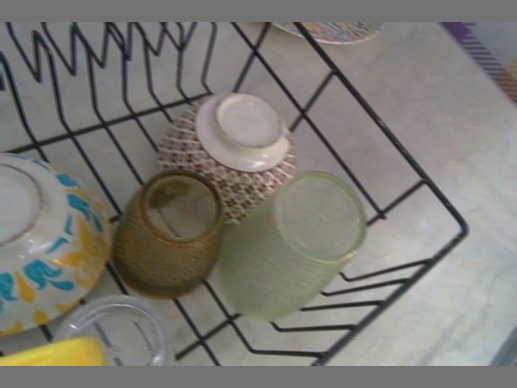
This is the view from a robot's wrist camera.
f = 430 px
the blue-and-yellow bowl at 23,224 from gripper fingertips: 21.4 centimetres
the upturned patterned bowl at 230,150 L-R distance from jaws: 6.1 centimetres to the left
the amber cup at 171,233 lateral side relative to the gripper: Left
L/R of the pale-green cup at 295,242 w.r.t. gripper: Left
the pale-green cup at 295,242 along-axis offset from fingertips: 13.0 centimetres
